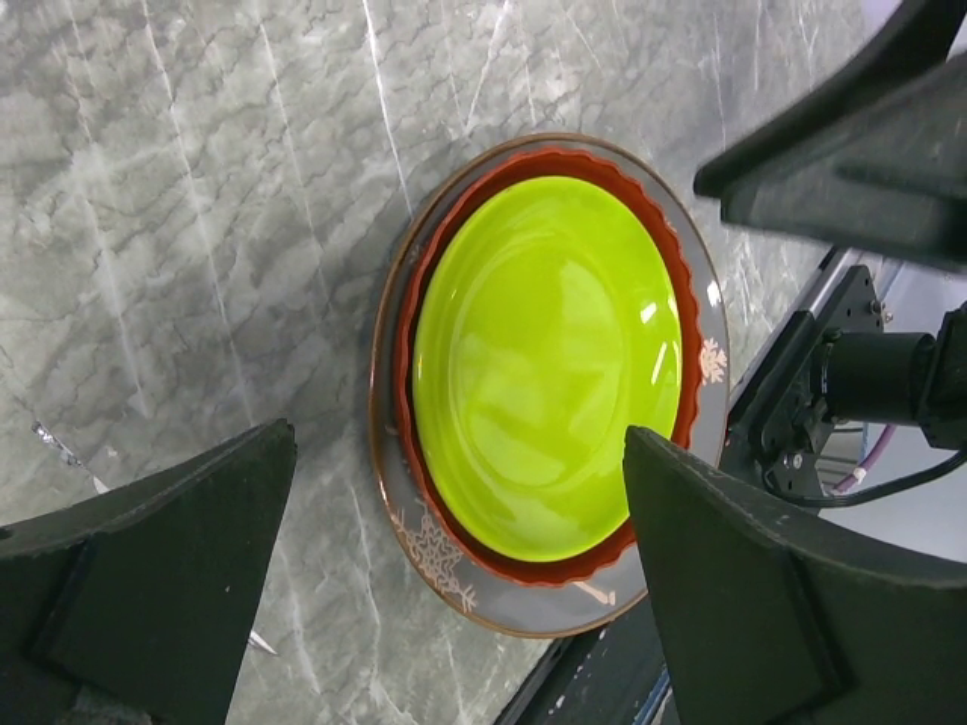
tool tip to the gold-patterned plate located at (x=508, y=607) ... 11 centimeters
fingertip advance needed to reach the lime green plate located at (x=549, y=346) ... 8 centimeters
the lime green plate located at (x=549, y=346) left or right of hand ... right
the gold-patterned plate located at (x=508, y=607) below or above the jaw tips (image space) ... below
